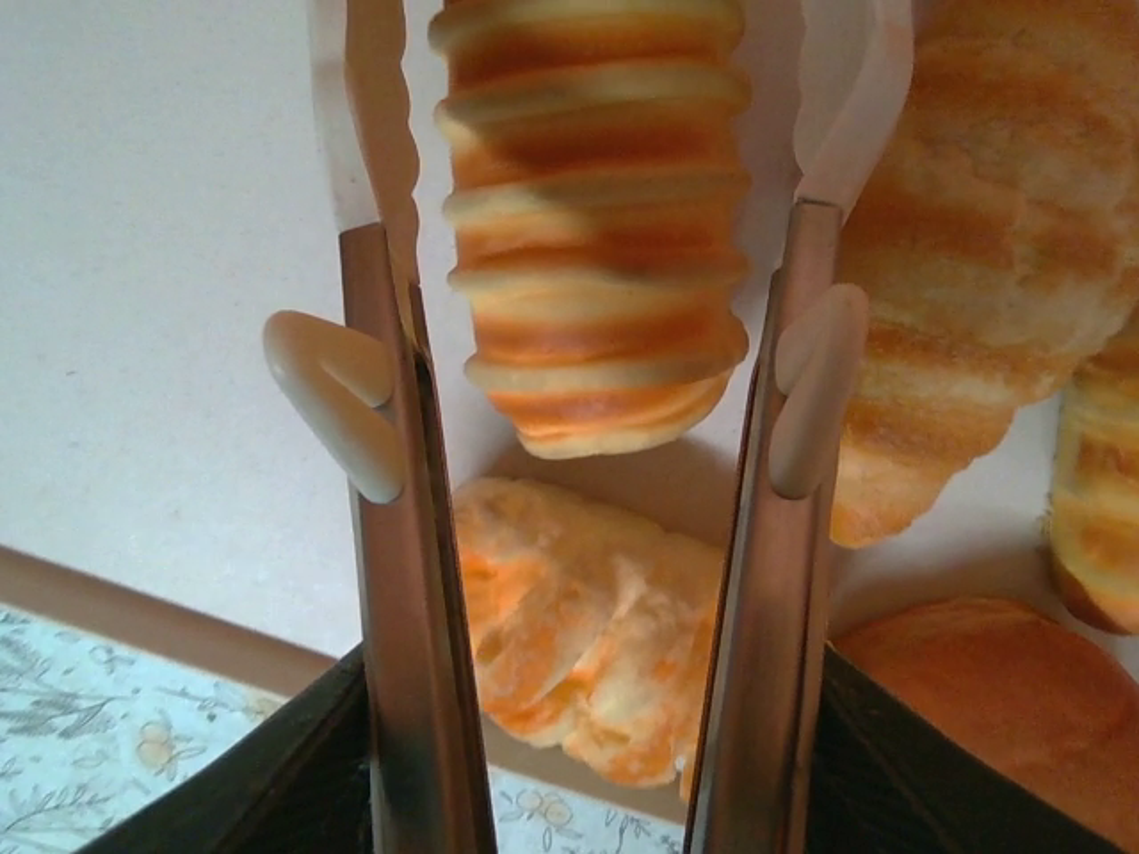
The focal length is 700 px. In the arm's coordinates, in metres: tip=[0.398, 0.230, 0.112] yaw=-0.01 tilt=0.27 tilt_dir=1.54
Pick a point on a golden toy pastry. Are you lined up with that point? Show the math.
Golden toy pastry: pixel (591, 604)
Where the gripper would land: (582, 513)
Offset right in the image ≈ 0.002 m
Offset up in the image ≈ -0.017 m
Image right, in the arm's axes = (cos(yaw), sin(yaw)) = (cos(-0.01), sin(-0.01)) = (1.000, -0.010)
Image up, in the arm's axes = (-sin(yaw), cos(yaw)) = (0.010, 1.000)
Move = offset right · image right + offset up · image up = 0.002 · (1.000, -0.010) + (-0.017) · (0.010, 1.000) = (0.002, -0.017) m
New position = tip + move = (0.398, 0.230) + (0.002, -0.017) = (0.400, 0.213) m
Distance to move = √(0.002² + (-0.017)²) = 0.017 m
Lined up (within 0.02 m)? 0.017 < 0.02, so yes
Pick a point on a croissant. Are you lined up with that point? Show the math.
Croissant: pixel (588, 111)
Where the gripper would land: (582, 513)
Offset right in the image ≈ 0.002 m
Offset up in the image ≈ 0.082 m
Image right, in the arm's axes = (cos(yaw), sin(yaw)) = (cos(-0.01), sin(-0.01)) = (1.000, -0.010)
Image up, in the arm's axes = (-sin(yaw), cos(yaw)) = (0.010, 1.000)
Move = offset right · image right + offset up · image up = 0.002 · (1.000, -0.010) + 0.082 · (0.010, 1.000) = (0.003, 0.082) m
New position = tip + move = (0.398, 0.230) + (0.003, 0.082) = (0.401, 0.312) m
Distance to move = √(0.003² + 0.082²) = 0.082 m
Lined up (within 0.02 m)? 0.082 ≥ 0.02, so no
